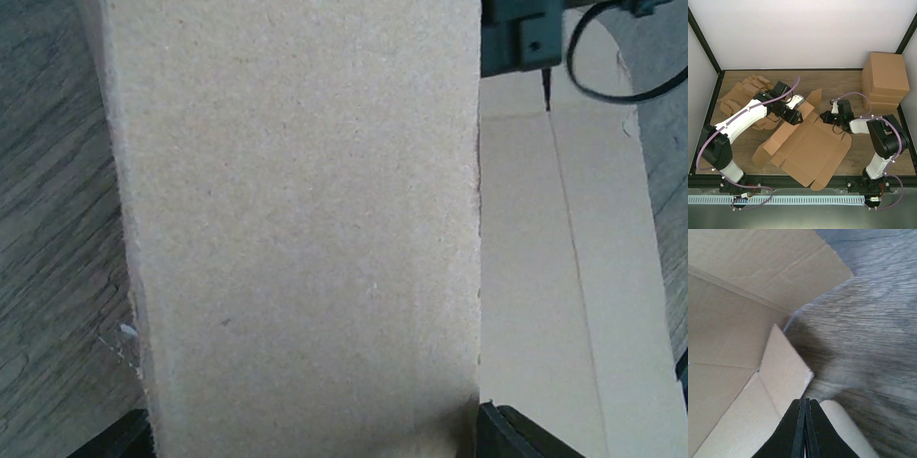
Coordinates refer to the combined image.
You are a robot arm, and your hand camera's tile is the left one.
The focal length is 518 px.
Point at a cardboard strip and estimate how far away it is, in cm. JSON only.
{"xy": [301, 234], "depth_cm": 7.7}
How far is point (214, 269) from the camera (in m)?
0.074
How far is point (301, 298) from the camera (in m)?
0.078
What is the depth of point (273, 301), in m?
0.077
